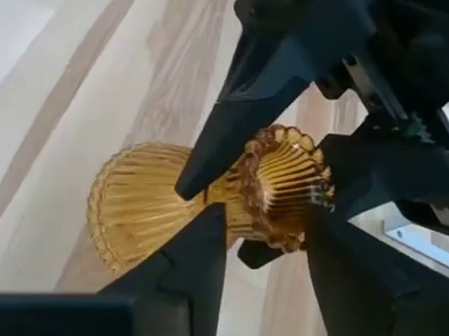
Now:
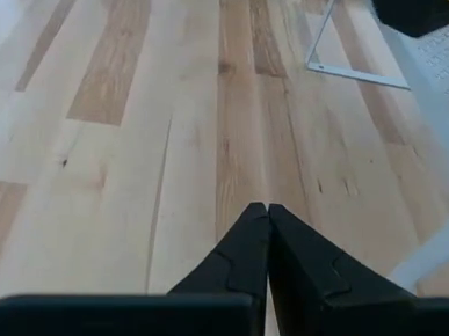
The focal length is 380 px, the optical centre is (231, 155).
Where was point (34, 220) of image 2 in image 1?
out of view
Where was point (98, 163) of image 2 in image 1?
out of view
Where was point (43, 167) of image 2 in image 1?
out of view
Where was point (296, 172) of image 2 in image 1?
out of view
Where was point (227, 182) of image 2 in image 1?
out of view
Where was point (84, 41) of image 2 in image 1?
[104, 133]
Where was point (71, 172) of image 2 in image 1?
out of view
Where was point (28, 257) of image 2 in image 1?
out of view
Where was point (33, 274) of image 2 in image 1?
out of view
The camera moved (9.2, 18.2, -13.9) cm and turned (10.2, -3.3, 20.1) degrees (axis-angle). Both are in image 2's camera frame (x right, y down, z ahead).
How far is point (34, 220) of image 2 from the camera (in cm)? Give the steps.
Match in image 1: out of view, so can't triangulate
Estimated depth ~ 25.6 cm
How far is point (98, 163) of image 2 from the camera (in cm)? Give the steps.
Match in image 1: out of view, so can't triangulate
Estimated depth ~ 29.9 cm
